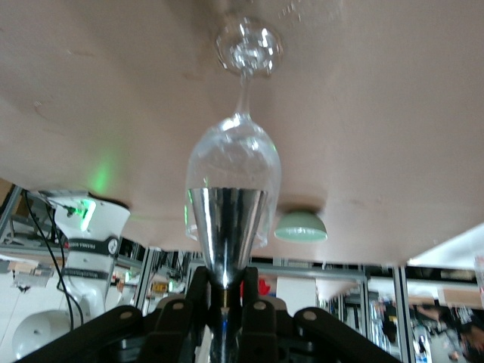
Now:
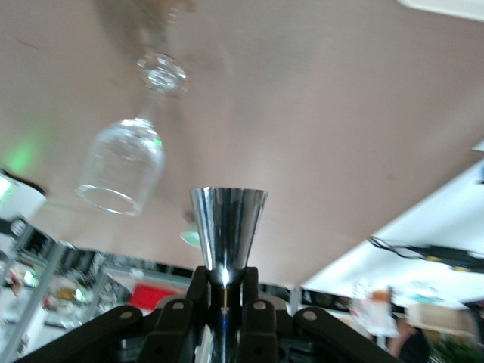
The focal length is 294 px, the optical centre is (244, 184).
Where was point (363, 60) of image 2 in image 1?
out of view
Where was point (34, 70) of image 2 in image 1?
[97, 84]
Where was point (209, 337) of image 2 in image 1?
moved
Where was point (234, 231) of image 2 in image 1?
moved
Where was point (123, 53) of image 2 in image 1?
[195, 32]
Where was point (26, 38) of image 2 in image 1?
[82, 46]
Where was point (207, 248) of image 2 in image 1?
moved
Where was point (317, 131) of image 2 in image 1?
[474, 78]
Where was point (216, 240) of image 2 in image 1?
moved
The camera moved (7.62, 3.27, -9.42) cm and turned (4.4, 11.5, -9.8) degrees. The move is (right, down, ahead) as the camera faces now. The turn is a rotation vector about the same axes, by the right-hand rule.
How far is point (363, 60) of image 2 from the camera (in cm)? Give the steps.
Same point in image 1: out of view, so can't triangulate
Estimated depth ≈ 33.3 cm
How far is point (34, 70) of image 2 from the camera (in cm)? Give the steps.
Same point in image 1: (97, 84)
Lens distortion: small
With the camera's turn undone = (97, 84) rotated by (-4.4, -11.5, 9.8) degrees = (40, 67)
Parallax in x = 40 − 34 = 6 px, too small to triangulate
Estimated depth ≈ 43.1 cm
